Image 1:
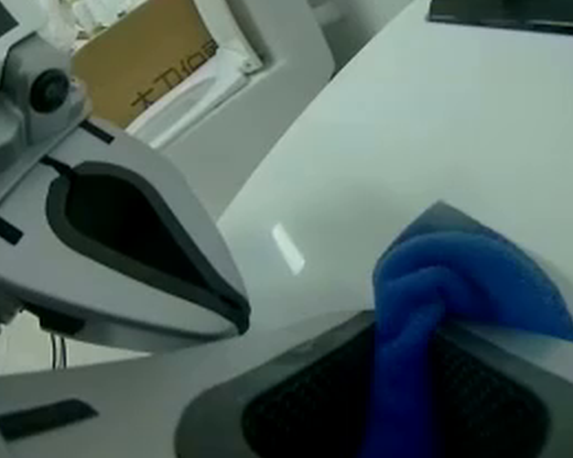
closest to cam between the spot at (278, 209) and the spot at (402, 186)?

The spot at (402, 186)

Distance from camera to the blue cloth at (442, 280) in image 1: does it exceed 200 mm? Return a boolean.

False

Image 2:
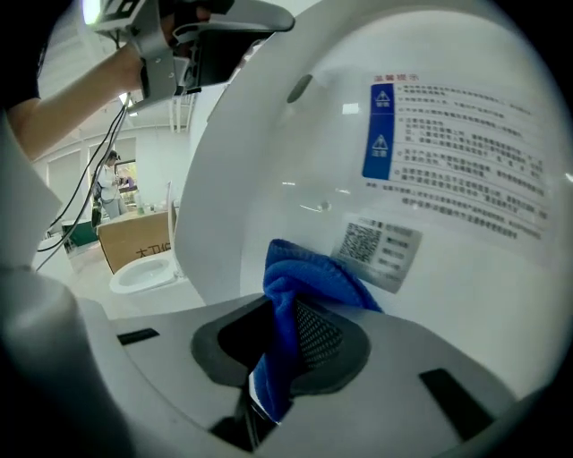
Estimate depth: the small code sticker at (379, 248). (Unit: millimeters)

72 mm

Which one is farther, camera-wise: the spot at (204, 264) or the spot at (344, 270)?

The spot at (204, 264)

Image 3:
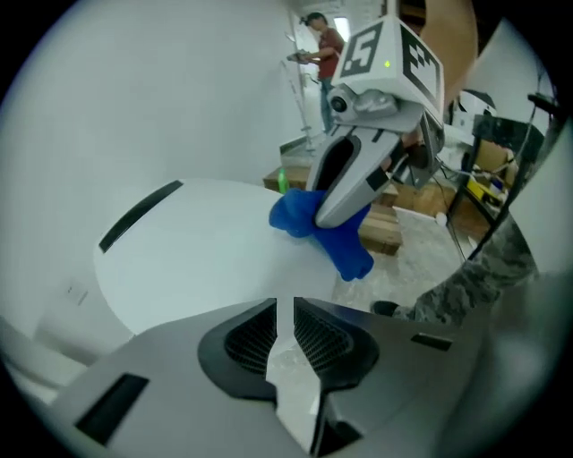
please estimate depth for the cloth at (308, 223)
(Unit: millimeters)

128 mm

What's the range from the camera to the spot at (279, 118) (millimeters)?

1081 mm

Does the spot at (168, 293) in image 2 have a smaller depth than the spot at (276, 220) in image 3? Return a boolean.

False

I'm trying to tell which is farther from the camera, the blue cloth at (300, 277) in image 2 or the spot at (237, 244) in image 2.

The spot at (237, 244) in image 2

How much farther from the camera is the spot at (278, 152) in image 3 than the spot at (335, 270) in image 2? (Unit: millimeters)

1119 mm

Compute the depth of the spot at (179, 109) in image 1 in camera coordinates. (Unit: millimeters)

941 mm

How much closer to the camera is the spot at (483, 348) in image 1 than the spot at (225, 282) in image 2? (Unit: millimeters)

78 mm

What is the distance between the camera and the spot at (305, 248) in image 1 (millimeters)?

184 mm

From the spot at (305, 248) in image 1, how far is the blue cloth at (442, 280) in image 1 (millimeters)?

95 mm

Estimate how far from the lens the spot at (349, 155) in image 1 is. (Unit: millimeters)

195 mm

